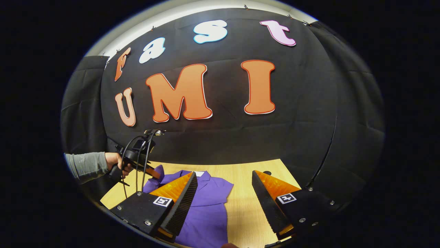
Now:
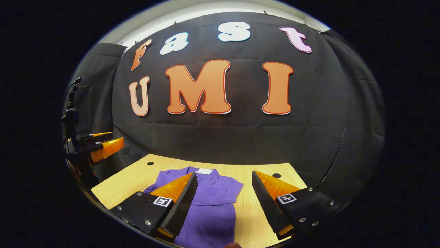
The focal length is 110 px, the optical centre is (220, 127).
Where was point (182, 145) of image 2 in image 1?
[172, 151]
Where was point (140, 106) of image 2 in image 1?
[128, 116]
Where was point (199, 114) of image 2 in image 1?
[183, 121]
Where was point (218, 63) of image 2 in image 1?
[195, 68]
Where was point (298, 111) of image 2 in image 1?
[282, 109]
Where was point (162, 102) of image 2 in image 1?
[147, 112]
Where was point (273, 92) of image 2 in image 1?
[254, 92]
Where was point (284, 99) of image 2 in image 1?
[267, 97]
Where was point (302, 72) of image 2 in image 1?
[285, 67]
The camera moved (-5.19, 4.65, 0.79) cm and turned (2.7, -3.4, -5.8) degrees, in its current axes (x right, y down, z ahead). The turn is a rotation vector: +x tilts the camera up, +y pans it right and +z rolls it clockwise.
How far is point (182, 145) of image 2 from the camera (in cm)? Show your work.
Match in image 1: (172, 151)
Lens distortion: too large to triangulate
Depth by eye ≈ 67.9 cm
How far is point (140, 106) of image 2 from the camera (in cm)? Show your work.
Match in image 1: (128, 116)
Lens distortion: too large to triangulate
Depth by eye ≈ 63.1 cm
